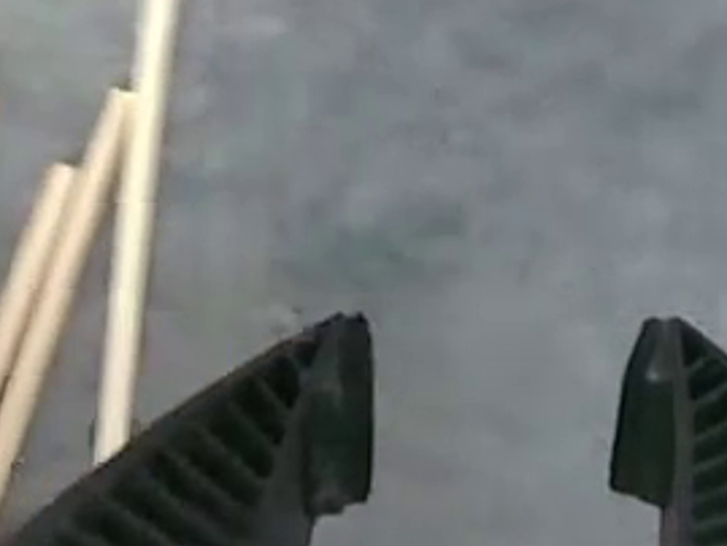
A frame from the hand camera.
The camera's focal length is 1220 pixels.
How far does the camera sit from the spot at column 436, row 331? Answer in m. Just the number.
Answer: 0.27
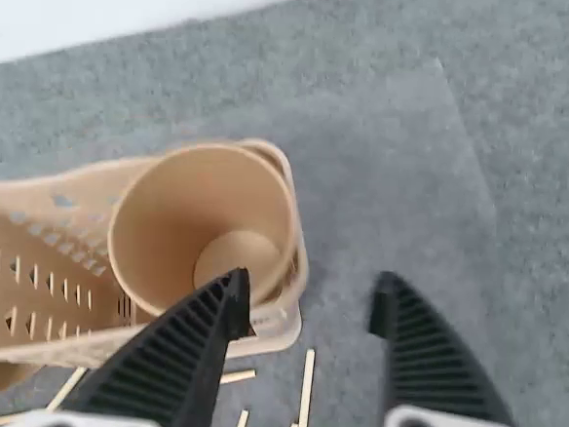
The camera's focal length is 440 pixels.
How far does the camera sit from the spot at column 130, row 14? Answer in m. Just the number.
Answer: 0.39
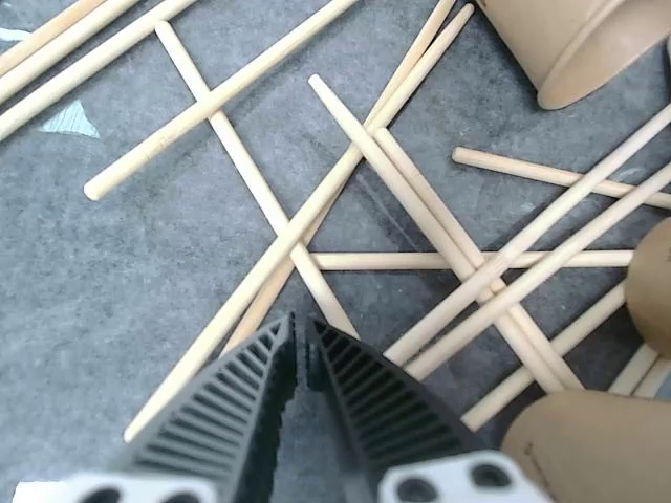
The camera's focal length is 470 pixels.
How far does the camera sit from the spot at column 652, row 75? Answer in m. Just the number.
Answer: 0.20
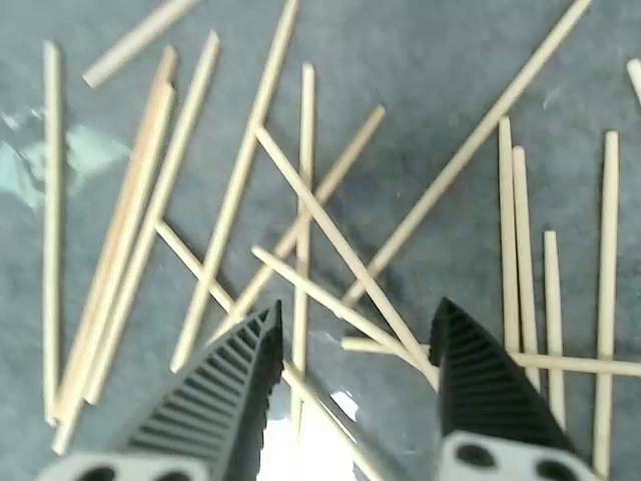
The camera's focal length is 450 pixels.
How far does the camera sit from the spot at column 622, row 133? Answer in m. Just the number.
Answer: 0.20
